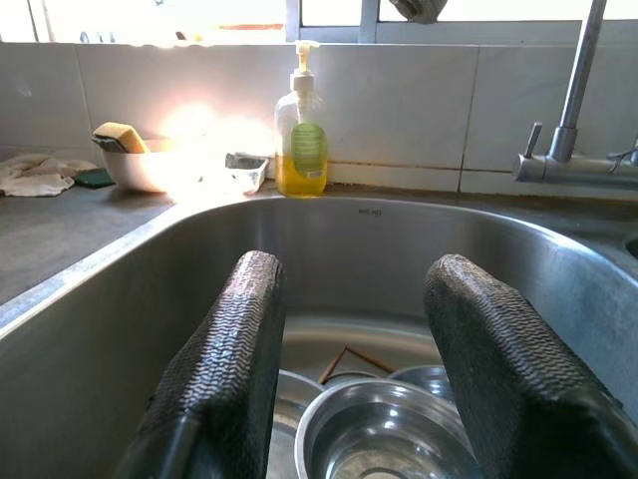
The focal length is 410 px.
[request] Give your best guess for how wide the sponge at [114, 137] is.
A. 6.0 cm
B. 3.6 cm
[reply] B.
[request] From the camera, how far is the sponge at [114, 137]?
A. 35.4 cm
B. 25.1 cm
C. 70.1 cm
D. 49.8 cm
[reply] D.
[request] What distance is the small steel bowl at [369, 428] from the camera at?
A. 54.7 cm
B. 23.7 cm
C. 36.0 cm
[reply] C.
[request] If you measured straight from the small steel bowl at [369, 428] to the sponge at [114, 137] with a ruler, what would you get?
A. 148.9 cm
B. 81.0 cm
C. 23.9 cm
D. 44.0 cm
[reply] D.
